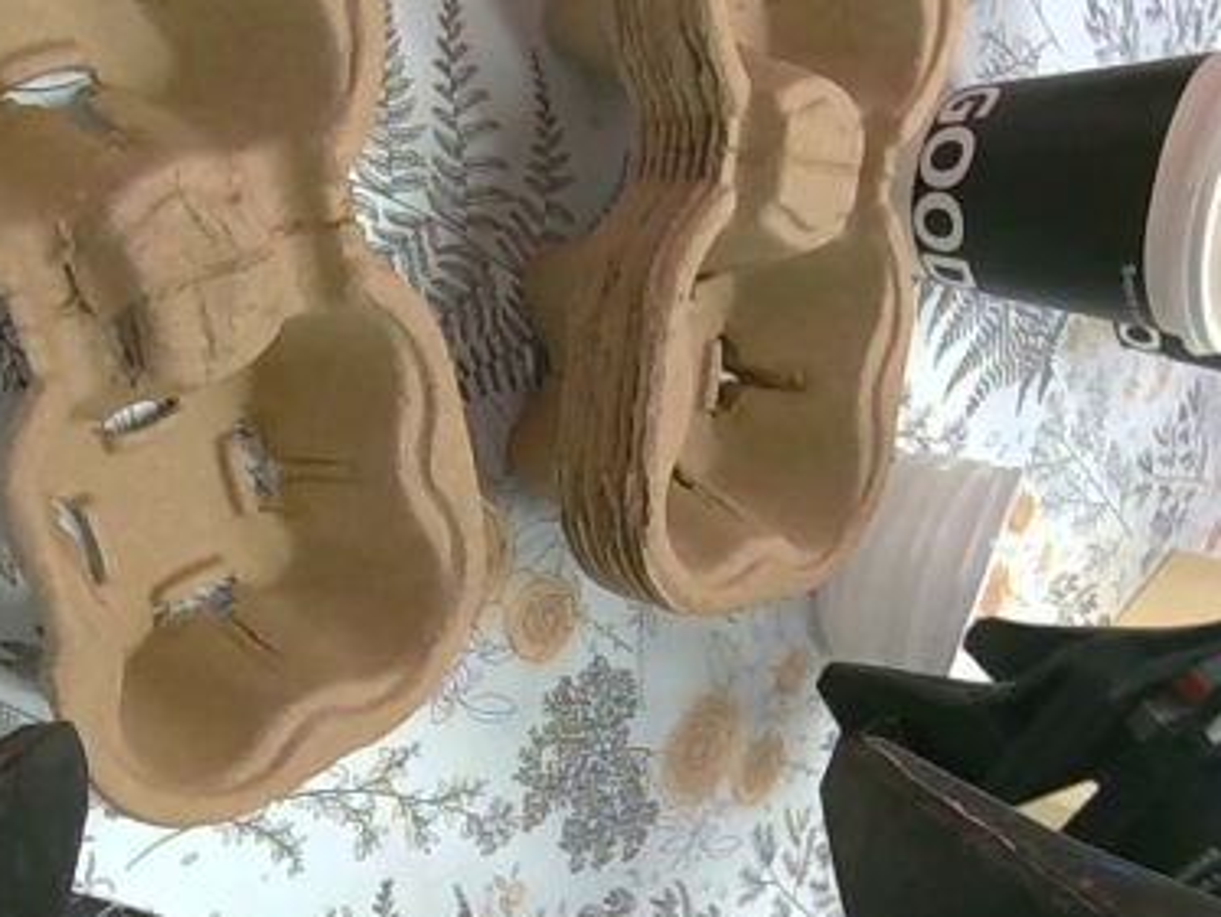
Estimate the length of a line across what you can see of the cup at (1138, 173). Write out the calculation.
True size: about 8.0 cm
Opposite edges: (1120, 68), (1166, 332)
Size in pixels = sqrt((1166 - 1120)^2 + (332 - 68)^2) = 268 px
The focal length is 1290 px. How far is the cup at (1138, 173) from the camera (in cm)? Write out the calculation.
Depth = focal length * true size / size in pixels = 1290 * 8.0 / 268 = 38.5 cm
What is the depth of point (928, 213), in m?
0.420
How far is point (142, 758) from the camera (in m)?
0.247
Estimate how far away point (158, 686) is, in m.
0.271
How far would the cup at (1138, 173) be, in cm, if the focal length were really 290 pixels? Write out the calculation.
Depth = focal length * true size / size in pixels = 290 * 8.0 / 268 = 8.7 cm
